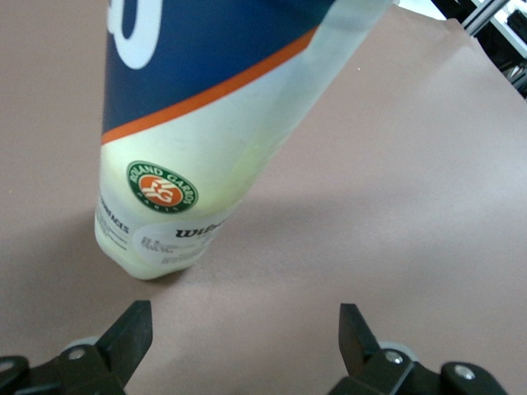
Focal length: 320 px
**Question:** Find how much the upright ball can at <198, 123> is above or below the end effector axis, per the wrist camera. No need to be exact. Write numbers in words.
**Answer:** Nine centimetres up.

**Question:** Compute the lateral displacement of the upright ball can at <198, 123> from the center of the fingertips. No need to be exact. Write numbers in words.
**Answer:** One centimetre to the left.

